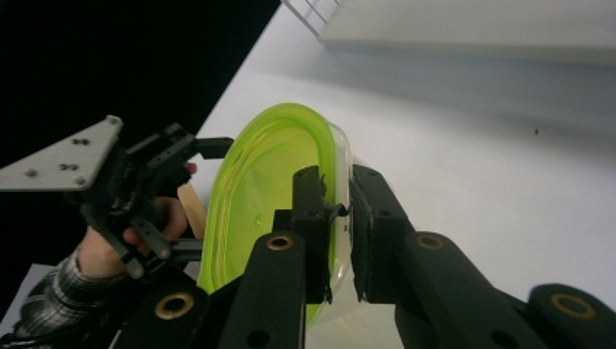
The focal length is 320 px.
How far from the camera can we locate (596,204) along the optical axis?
0.14m

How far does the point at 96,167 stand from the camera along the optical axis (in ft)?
0.77

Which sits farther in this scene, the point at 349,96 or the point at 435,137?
the point at 349,96

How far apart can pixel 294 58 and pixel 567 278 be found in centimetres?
33.2

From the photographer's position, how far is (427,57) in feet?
0.77

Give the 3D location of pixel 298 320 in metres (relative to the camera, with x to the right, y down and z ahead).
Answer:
(-0.002, 0.025, 0.053)

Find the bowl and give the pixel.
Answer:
(263, 175)

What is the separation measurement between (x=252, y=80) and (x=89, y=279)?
0.30 metres

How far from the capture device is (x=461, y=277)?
6.1 cm

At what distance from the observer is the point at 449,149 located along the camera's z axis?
0.19m

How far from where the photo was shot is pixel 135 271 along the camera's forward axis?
236mm

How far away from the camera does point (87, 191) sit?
0.767 feet

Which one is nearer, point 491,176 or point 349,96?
point 491,176

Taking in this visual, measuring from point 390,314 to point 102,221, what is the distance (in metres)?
0.22

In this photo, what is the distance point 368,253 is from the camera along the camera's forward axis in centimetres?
8.1

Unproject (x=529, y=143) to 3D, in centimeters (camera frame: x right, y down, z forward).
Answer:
(11.6, -1.6, 16.4)

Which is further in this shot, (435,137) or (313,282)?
(435,137)

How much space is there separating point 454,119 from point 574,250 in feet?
0.32
